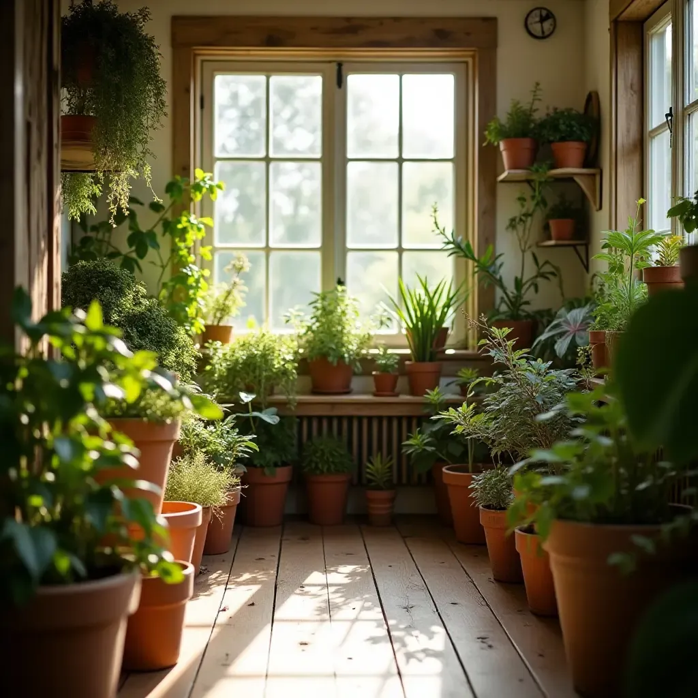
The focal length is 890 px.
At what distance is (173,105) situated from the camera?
474cm

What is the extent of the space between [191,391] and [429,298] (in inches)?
61.1

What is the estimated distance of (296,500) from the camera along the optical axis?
485 centimetres

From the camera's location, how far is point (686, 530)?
2023mm

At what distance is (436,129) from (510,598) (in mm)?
2711

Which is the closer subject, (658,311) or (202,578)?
(658,311)

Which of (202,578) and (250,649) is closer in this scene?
(250,649)

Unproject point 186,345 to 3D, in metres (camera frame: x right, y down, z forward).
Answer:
(-0.70, -0.01, 3.81)

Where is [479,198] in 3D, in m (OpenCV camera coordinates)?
(0.70, -0.81, 4.80)

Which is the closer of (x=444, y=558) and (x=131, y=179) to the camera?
(x=444, y=558)

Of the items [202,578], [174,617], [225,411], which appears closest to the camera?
[174,617]

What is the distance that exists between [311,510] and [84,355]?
2.53 meters

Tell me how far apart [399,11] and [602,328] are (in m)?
2.29

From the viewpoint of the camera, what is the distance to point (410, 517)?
478 centimetres

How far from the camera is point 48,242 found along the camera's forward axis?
2650 millimetres

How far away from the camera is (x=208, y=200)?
4891 millimetres

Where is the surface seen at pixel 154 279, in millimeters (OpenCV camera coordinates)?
(-1038, -373, 4754)

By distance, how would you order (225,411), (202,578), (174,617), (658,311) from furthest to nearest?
(225,411) > (202,578) > (174,617) > (658,311)

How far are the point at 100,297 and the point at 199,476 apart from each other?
814 millimetres

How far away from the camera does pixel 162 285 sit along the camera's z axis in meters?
4.51

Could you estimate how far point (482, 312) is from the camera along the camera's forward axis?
4.79 metres

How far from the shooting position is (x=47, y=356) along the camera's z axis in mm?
2619

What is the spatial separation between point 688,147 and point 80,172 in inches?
96.2
